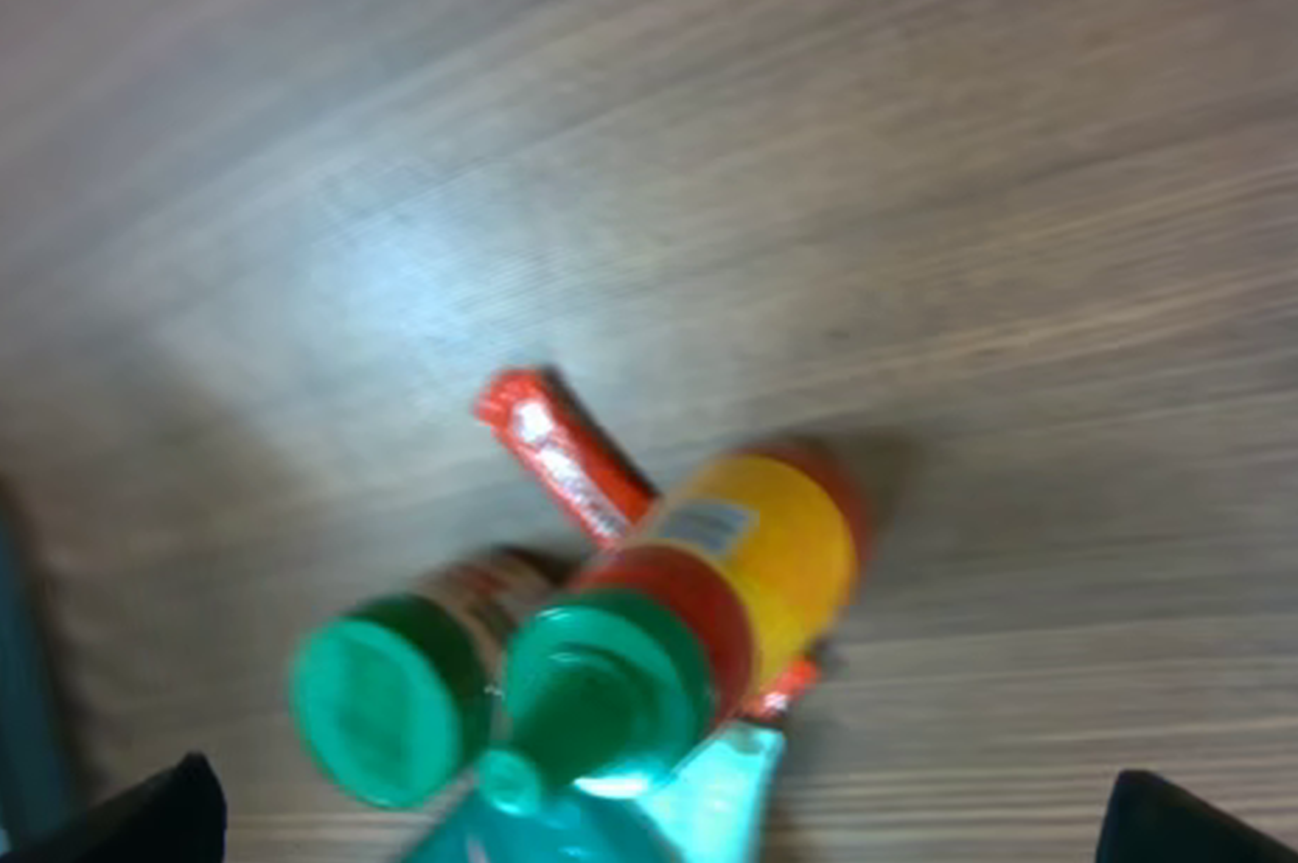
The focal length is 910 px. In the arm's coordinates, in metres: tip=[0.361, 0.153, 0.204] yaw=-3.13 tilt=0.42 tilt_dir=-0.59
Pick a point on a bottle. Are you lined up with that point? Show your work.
Bottle: at (691, 612)
Going straight down, the gripper lands at: (897, 468)
Offset right in the image ≈ -0.025 m
Offset up in the image ≈ -0.009 m
Image right, in the arm's axes = (cos(yaw), sin(yaw)) = (cos(-3.13), sin(-3.13)) = (-1.000, -0.012)
Image up, in the arm's axes = (-sin(yaw), cos(yaw)) = (0.012, -1.000)
Move = offset right × image right + offset up × image up = -0.025 × (-1.000, -0.012) + (-0.009) × (0.012, -1.000) = (0.025, 0.009) m
New position = tip + move = (0.361, 0.153) + (0.025, 0.009) = (0.386, 0.162) m
Length of the move = √(0.025² + 0.009²) = 0.027 m
Lined up (within 0.02 m)? 0.027 ≥ 0.02, so no
